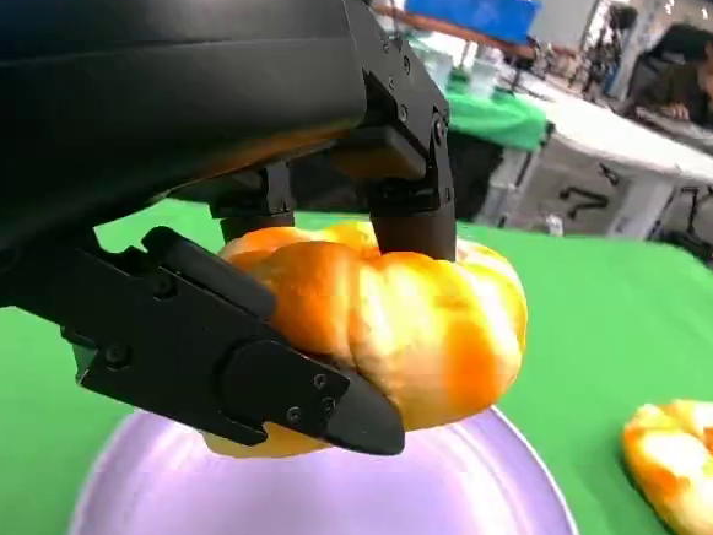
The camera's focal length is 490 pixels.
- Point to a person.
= [701, 77]
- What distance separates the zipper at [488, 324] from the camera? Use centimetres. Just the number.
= not in the image
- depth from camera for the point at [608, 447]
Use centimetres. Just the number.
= 28.5
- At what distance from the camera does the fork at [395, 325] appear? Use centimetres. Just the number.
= no fork in this image
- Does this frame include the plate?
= yes
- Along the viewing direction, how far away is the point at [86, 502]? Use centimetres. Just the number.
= 17.2
